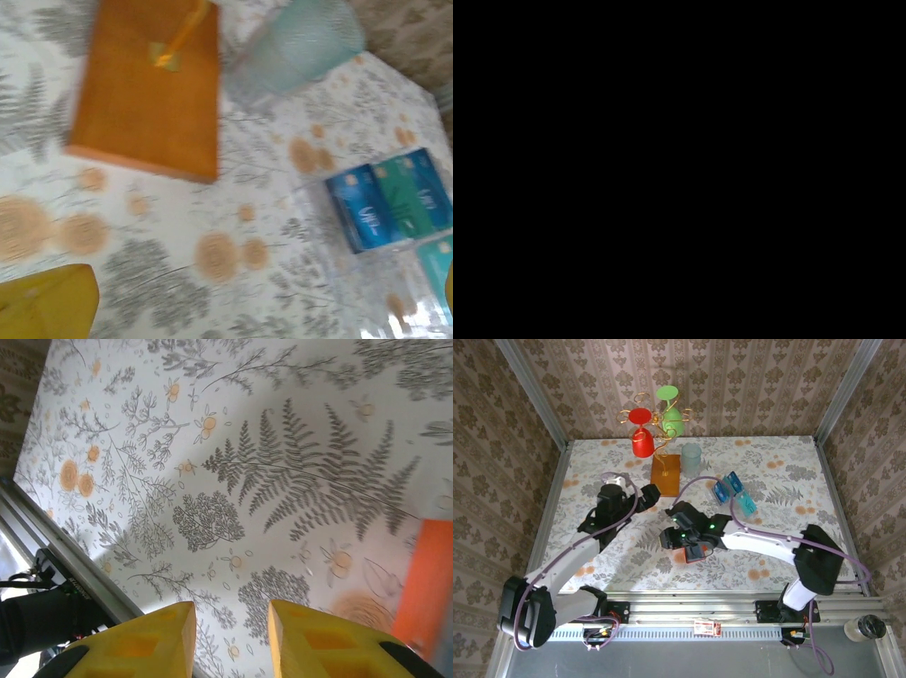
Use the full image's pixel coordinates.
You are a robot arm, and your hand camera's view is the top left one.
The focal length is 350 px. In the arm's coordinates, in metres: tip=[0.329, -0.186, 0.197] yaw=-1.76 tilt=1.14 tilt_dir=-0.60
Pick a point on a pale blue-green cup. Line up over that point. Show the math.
Pale blue-green cup: pixel (302, 42)
Going straight down, the gripper lands at: (76, 323)
Gap right in the picture: about 0.101 m
Gap up in the picture: about 0.218 m
Picture right, in the arm's axes = (cos(yaw), sin(yaw)) = (cos(-1.76), sin(-1.76)) = (-0.188, -0.982)
Picture up, in the arm's axes = (-sin(yaw), cos(yaw)) = (0.982, -0.188)
Move = gap right * picture right + gap up * picture up = 0.101 * (-0.188, -0.982) + 0.218 * (0.982, -0.188) = (0.195, -0.140) m
Target = tip + move = (0.329, -0.186) + (0.195, -0.140) = (0.524, -0.326) m
Length of the move = sqrt(0.195^2 + (-0.140)^2) = 0.240 m
Lined up already (within 0.02 m)? 0.240 >= 0.02, so no
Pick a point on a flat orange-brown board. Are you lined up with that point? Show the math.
Flat orange-brown board: pixel (144, 105)
Going straight down, the gripper lands at: (76, 323)
Gap right in the picture: about 0.007 m
Gap up in the picture: about 0.159 m
Picture right, in the arm's axes = (cos(yaw), sin(yaw)) = (cos(-1.76), sin(-1.76)) = (-0.188, -0.982)
Picture up, in the arm's axes = (-sin(yaw), cos(yaw)) = (0.982, -0.188)
Move = gap right * picture right + gap up * picture up = 0.007 * (-0.188, -0.982) + 0.159 * (0.982, -0.188) = (0.155, -0.037) m
Target = tip + move = (0.329, -0.186) + (0.155, -0.037) = (0.484, -0.223) m
Length of the move = sqrt(0.155^2 + (-0.037)^2) = 0.159 m
Lined up (within 0.02 m)? 0.159 >= 0.02, so no
